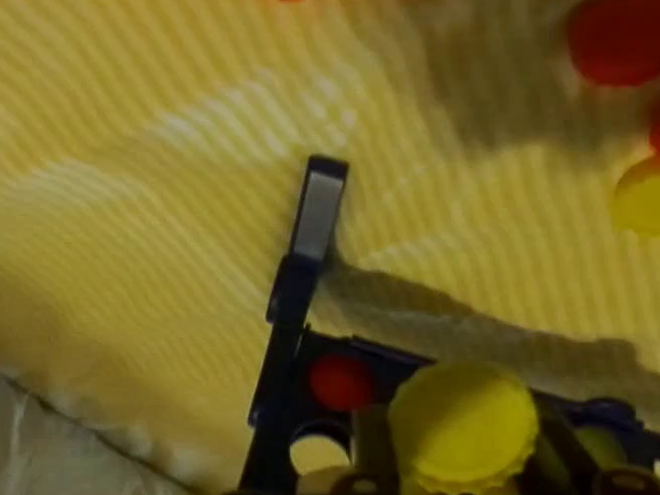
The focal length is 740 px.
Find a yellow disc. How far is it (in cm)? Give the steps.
Location: (463, 423)
Endpoints: (391, 431), (539, 426)
Span in the image = √((539 - 391)² + (431 - 426)²) = 148 px
Real span ≈ 3.0 cm
Depth = focal length · real span / span in the image = 740 · 3.0 / 148 = 15.0 cm
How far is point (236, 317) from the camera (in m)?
0.353
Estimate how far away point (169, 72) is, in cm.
23.8
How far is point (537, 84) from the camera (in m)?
0.215
